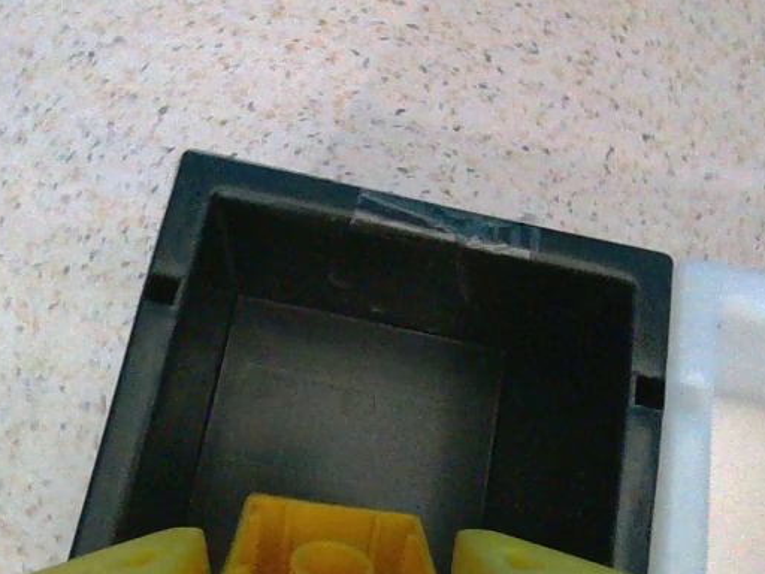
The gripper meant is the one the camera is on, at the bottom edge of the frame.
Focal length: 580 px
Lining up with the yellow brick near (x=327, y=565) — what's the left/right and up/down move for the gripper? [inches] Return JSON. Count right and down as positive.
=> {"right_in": 0.0, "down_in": 0.2}
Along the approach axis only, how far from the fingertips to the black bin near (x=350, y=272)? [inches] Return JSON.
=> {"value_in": 3.5}
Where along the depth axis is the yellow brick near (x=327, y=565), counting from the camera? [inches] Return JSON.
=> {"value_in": 3.9}
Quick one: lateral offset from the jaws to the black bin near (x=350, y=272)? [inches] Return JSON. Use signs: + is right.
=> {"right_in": 0.2}
